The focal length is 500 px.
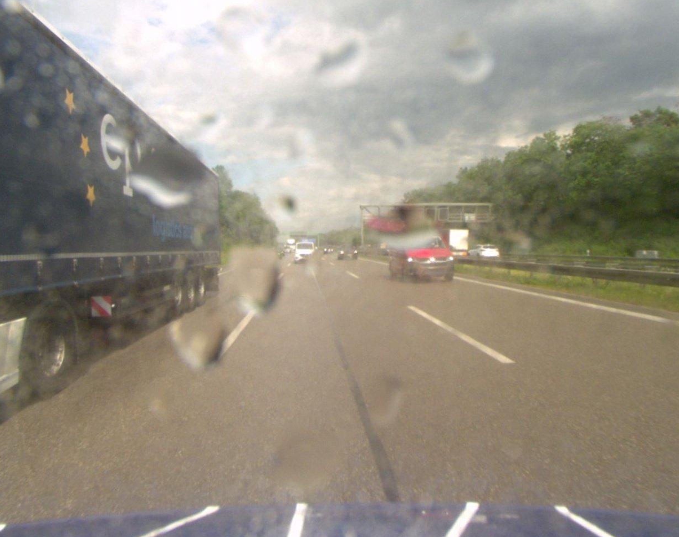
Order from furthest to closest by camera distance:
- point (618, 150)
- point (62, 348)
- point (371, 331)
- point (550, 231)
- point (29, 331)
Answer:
1. point (550, 231)
2. point (618, 150)
3. point (371, 331)
4. point (62, 348)
5. point (29, 331)

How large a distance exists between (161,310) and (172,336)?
1.22 m

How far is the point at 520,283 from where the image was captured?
18.0 metres

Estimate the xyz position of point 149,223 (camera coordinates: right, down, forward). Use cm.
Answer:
(-336, -78, 855)

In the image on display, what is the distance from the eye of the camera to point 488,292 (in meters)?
16.1

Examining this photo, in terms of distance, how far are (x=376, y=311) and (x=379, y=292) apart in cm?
469

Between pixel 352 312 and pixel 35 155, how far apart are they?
27.7 ft

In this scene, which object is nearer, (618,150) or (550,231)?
(618,150)

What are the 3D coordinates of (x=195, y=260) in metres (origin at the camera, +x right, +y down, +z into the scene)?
(-3.69, -0.21, 12.52)

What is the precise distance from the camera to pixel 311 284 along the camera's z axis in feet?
68.2

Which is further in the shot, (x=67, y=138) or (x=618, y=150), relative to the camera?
(x=618, y=150)

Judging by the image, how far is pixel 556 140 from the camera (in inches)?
2800

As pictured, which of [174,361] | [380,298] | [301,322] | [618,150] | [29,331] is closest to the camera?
[29,331]

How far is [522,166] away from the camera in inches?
2946

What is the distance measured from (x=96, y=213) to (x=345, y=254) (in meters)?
49.6

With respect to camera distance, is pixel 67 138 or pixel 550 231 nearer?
pixel 67 138

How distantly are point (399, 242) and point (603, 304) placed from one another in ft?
35.7

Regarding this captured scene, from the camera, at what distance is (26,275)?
15.5 ft

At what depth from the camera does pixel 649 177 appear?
5383 centimetres

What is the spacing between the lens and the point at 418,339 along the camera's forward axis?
28.9 ft

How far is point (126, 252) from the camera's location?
7.53 meters

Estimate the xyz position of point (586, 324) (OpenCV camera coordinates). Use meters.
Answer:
(4.56, 1.02, 9.86)

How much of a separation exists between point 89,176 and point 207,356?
3.13 m
